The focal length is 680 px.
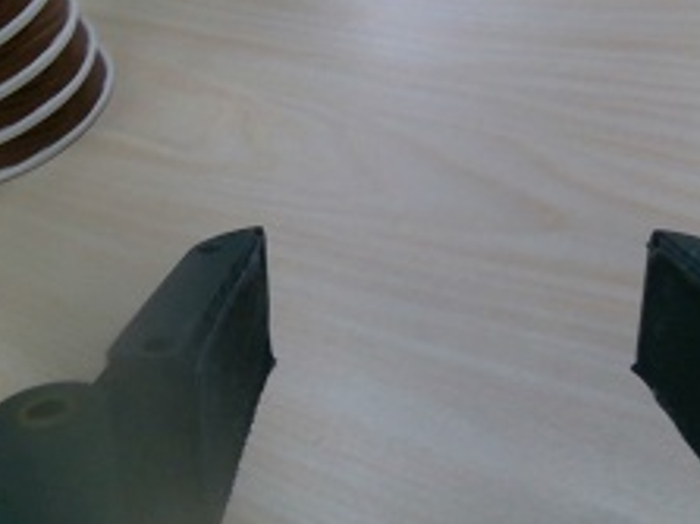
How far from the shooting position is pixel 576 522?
0.460 ft

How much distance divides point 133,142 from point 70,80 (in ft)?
0.102

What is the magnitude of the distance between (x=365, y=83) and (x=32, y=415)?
194mm

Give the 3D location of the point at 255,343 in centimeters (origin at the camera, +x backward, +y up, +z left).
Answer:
(-9.7, -1.1, 1.3)

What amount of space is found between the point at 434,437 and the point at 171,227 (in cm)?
10.9

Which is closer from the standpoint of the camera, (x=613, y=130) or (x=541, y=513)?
(x=541, y=513)

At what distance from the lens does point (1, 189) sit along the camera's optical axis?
9.70 inches

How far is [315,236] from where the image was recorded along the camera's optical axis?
0.203 meters

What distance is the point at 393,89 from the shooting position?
0.236 meters

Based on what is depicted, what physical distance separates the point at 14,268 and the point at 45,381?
4.8 cm

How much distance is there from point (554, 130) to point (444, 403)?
0.097 metres

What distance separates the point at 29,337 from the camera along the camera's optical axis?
0.664 feet

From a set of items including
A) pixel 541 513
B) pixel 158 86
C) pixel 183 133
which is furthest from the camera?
pixel 158 86

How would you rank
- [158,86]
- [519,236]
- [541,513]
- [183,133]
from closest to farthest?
[541,513] → [519,236] → [183,133] → [158,86]

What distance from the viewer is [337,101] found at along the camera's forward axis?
0.238 m

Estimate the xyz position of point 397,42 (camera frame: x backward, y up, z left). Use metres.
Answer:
(-0.252, 0.082, -0.018)

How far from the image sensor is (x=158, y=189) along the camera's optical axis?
0.229m

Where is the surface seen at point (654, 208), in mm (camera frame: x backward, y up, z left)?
(-182, 15, -84)

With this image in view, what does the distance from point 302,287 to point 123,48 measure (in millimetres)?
158

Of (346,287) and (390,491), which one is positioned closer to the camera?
(390,491)

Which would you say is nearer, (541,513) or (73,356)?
(541,513)

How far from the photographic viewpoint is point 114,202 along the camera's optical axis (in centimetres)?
23.0

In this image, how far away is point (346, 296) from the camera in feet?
0.614
